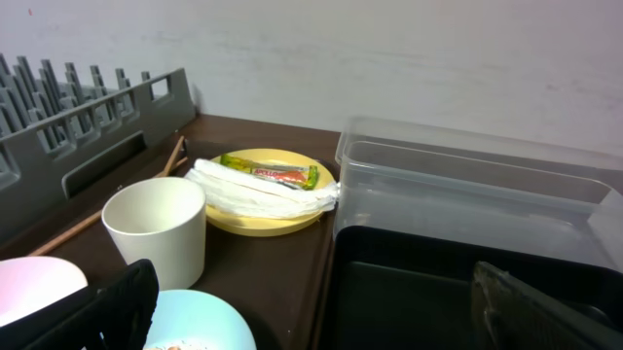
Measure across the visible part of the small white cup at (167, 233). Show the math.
Actual size ≈ 6.8 cm
Edges: (110, 233), (204, 233)
Apparent size = 204 − 110 = 94 px
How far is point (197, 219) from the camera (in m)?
0.251
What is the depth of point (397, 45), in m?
0.525
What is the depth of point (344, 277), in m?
0.307
